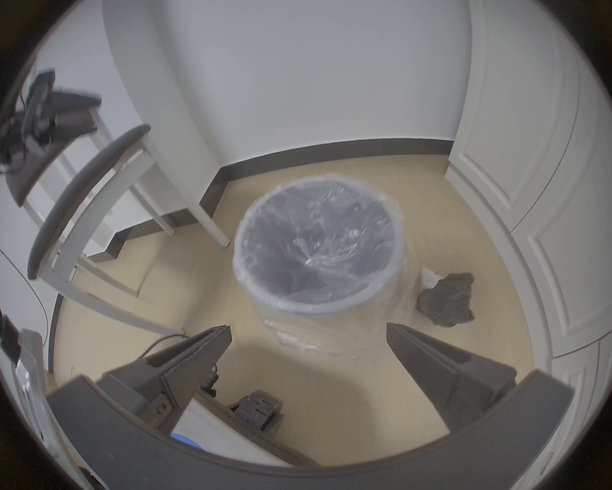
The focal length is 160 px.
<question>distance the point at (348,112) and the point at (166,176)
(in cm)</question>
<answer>69.9 cm.</answer>
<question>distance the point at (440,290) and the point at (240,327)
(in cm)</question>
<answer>45.7 cm.</answer>
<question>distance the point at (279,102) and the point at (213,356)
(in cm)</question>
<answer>78.1 cm.</answer>
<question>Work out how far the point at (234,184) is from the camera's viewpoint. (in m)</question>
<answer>0.789 m.</answer>
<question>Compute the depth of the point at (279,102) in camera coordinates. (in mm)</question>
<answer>525 mm.</answer>
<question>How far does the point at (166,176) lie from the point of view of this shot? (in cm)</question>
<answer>29.8 cm.</answer>
